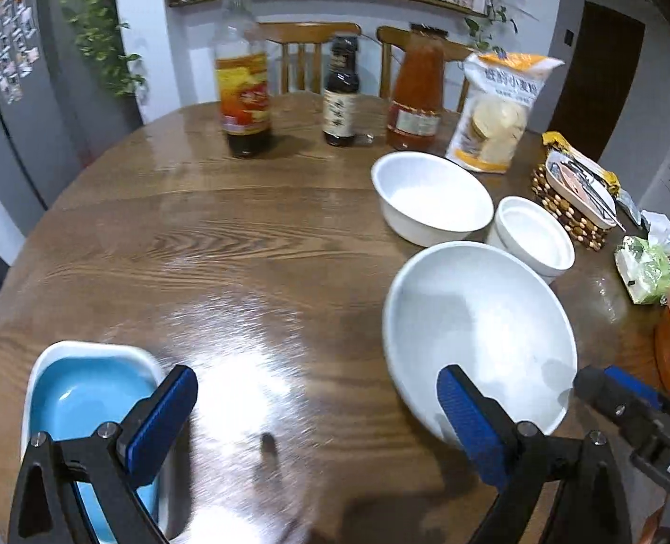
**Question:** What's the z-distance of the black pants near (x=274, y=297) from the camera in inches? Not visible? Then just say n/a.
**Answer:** n/a

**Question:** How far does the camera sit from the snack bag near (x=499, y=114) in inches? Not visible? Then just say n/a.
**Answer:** 11.5 inches

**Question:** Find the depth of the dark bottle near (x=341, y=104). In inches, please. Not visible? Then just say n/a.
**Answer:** 12.6 inches

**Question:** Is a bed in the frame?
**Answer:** no

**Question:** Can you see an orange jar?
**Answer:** yes

